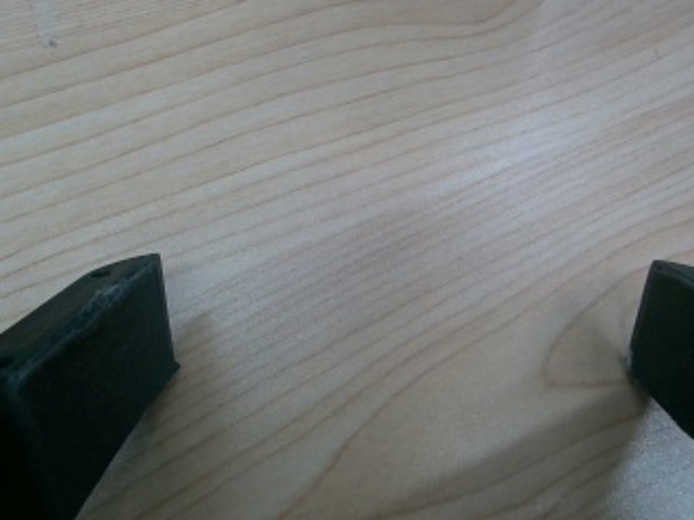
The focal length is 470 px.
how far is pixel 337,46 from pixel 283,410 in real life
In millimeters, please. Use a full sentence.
The actual distance between pixel 283,410 and pixel 337,46 is close to 100 millimetres.
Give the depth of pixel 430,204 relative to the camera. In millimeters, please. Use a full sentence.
In this image, the depth of pixel 430,204 is roughly 113 millimetres.
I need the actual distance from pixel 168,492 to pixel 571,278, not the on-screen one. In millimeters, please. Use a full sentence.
The straight-line distance between pixel 168,492 and pixel 571,278 is 95 millimetres.
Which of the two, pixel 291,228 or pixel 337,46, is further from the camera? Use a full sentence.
Of the pair pixel 291,228 and pixel 337,46, the one farther out is pixel 337,46.
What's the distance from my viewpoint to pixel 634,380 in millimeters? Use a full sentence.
The camera is separated from pixel 634,380 by 97 millimetres.
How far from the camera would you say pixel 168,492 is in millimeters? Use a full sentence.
Pixel 168,492 lies at roughly 88 millimetres from the camera.
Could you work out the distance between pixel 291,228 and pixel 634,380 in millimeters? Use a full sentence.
A straight line from pixel 291,228 to pixel 634,380 would be 81 millimetres long.
